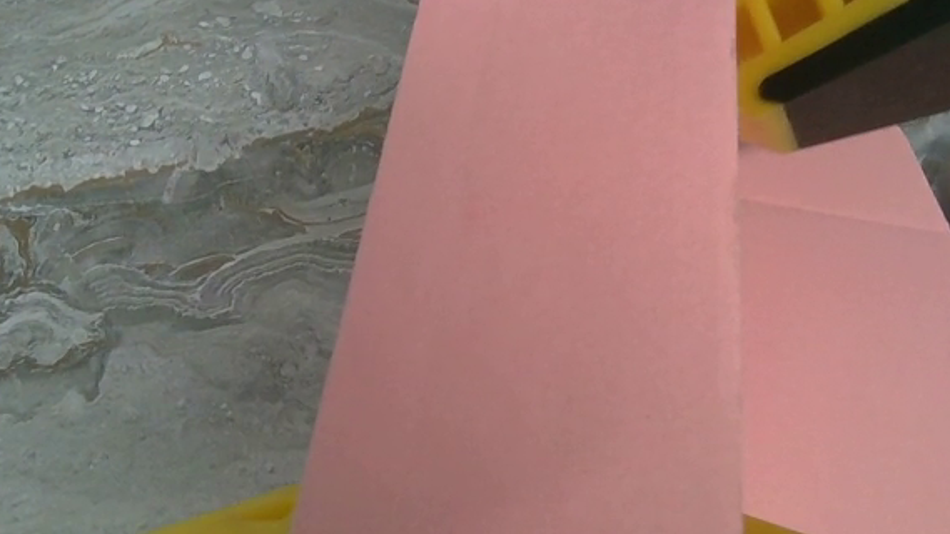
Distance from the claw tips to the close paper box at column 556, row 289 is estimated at 5 centimeters.
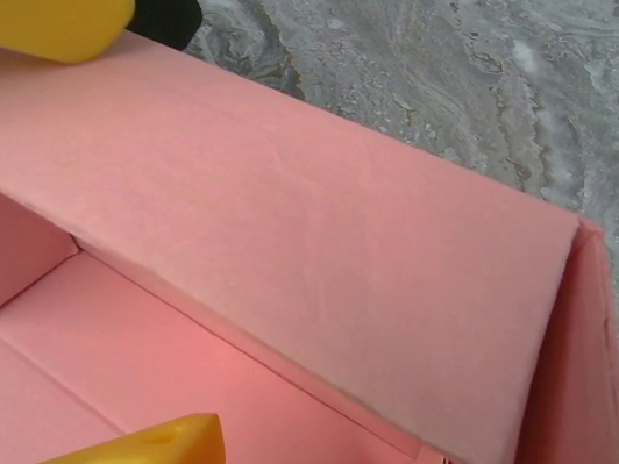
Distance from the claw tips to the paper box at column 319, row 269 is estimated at 5 centimeters.
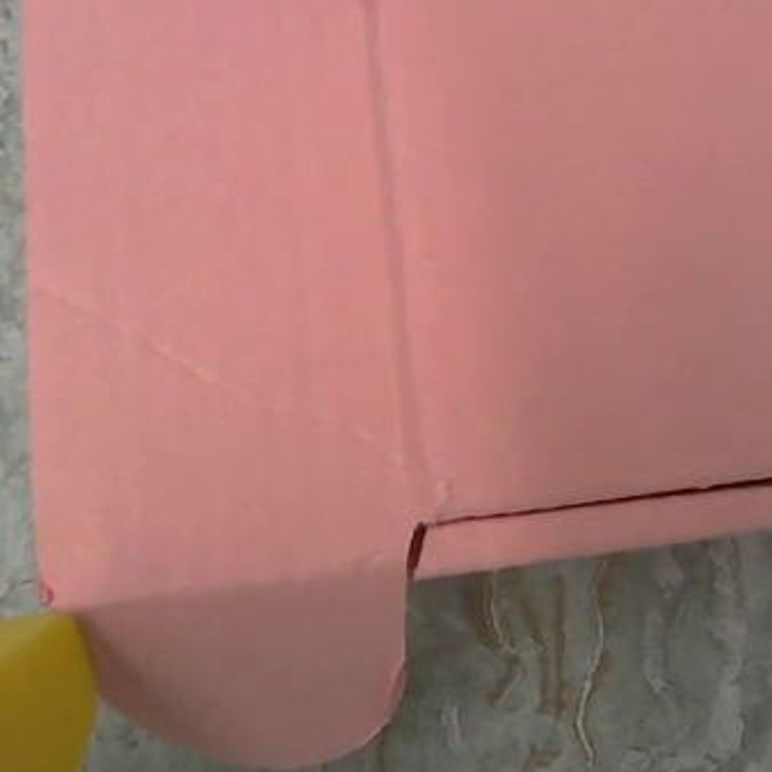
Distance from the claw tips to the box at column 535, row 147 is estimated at 6 centimeters.
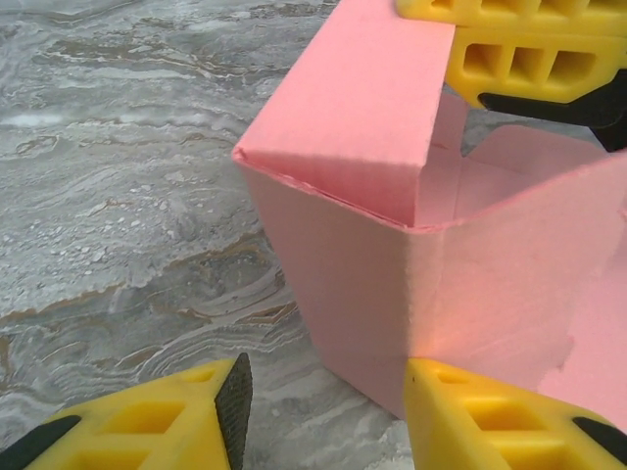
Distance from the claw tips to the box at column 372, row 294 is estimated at 3 centimeters.
